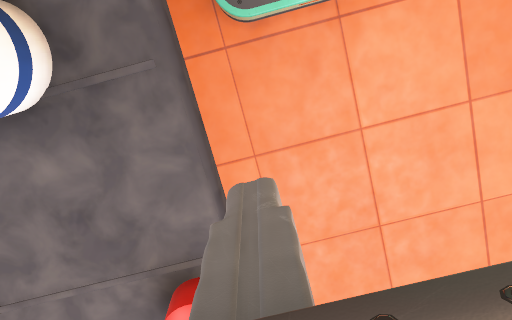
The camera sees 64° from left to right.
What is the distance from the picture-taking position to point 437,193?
117.4 centimetres

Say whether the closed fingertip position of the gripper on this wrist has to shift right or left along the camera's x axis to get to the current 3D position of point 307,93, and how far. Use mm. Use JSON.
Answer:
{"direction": "right", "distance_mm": 137}

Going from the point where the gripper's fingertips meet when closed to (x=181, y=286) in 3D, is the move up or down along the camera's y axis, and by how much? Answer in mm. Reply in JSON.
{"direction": "down", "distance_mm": 110}

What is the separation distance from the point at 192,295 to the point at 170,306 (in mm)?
27

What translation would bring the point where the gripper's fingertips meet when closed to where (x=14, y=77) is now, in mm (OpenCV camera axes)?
(-183, -82, 124)

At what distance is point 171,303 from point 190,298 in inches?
1.08

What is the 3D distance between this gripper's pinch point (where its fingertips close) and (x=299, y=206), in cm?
101.0

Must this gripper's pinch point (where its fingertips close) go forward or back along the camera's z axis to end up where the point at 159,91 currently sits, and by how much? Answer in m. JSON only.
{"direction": "forward", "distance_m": 0.188}

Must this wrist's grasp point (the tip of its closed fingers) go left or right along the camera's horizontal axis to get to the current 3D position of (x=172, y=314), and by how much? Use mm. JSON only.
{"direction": "left", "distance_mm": 79}

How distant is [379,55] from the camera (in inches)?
41.98

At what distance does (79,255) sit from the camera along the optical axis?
0.417 metres

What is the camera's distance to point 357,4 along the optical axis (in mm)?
1031

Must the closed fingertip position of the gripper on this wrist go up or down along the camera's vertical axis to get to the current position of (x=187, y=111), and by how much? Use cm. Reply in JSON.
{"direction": "up", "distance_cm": 6.5}

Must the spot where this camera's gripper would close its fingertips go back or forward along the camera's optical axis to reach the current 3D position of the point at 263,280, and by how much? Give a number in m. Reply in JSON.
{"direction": "back", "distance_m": 0.082}

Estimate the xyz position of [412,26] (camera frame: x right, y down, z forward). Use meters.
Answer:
(0.401, -0.342, 1.047)

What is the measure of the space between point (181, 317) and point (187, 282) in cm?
4.8

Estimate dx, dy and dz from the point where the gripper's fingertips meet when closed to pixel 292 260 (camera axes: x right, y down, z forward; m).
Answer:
(0.009, 0.007, -0.076)

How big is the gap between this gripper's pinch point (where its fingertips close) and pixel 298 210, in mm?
1014

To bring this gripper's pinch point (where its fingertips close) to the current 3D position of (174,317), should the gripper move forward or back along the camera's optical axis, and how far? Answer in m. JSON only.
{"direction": "forward", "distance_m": 0.197}

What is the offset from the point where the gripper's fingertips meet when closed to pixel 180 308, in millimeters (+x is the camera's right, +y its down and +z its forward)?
(-71, 119, 198)
